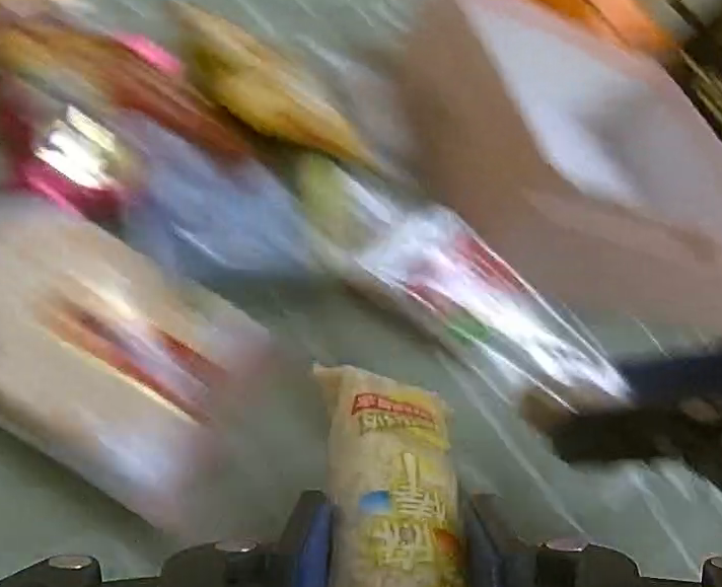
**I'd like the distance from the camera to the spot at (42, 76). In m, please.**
0.279 metres

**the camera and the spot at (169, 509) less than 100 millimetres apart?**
no

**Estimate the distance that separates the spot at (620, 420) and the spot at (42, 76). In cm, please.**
24.9 centimetres

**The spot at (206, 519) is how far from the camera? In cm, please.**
20.7 centimetres

